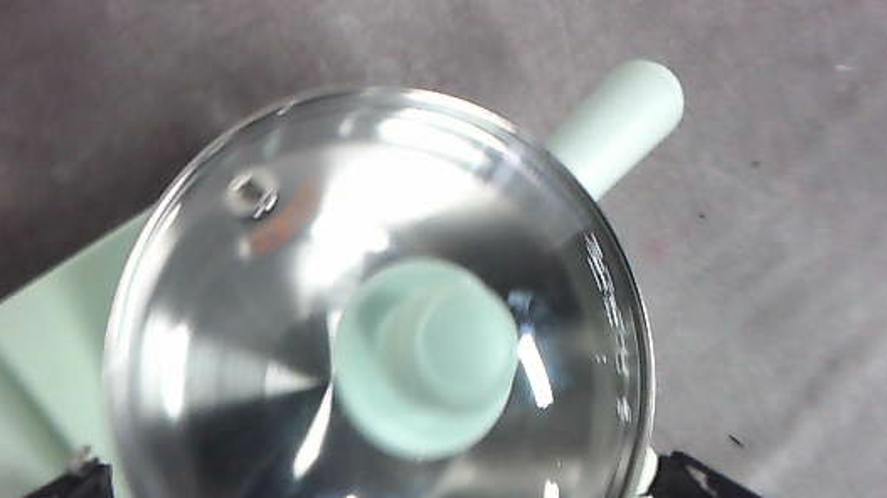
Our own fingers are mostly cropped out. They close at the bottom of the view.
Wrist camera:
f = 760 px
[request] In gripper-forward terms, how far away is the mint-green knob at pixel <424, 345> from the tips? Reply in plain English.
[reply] That'd be 5.2 cm.
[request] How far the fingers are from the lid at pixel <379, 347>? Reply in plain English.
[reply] 6.4 cm away.
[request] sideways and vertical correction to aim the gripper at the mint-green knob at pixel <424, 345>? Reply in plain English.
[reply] Adjust 0.8 cm to the right and 0.0 cm up.
